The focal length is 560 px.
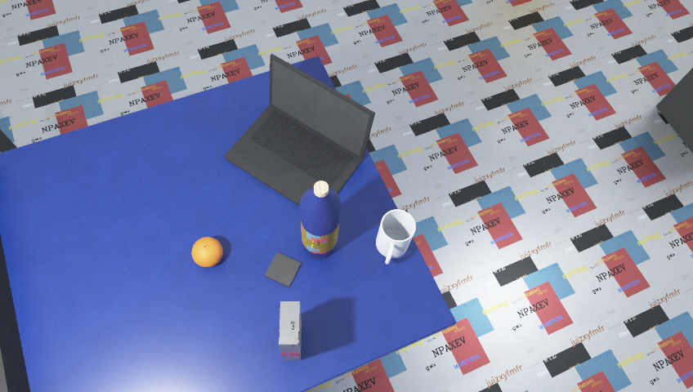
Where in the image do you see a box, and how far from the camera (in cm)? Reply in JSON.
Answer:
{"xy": [290, 330], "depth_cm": 111.4}

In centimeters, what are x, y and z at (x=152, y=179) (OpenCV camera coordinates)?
(-50.6, -4.4, 144.8)

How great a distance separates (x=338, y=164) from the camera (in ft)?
4.868

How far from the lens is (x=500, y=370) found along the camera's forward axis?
216.3 cm

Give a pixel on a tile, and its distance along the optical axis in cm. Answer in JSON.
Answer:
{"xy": [283, 269], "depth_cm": 135.4}

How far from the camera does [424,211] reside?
244.4 cm

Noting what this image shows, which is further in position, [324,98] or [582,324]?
[582,324]

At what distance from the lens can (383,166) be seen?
8.306 ft

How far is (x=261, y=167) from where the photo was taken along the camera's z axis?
1467 mm

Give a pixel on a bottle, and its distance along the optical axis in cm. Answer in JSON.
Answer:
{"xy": [319, 220], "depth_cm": 116.7}

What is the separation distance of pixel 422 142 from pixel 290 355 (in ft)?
5.189

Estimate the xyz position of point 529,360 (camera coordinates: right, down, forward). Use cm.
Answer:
(72.2, 64.8, 218.6)

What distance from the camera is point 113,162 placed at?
146.3cm

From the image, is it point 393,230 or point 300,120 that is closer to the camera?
point 393,230

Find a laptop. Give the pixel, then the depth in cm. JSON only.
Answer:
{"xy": [303, 135], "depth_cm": 151.9}

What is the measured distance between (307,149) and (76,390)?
788mm

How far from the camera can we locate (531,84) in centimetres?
278.5

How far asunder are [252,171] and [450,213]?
122.1 centimetres

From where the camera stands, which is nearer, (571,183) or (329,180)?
(329,180)

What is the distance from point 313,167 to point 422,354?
105.8cm

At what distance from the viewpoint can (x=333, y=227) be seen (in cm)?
122.0
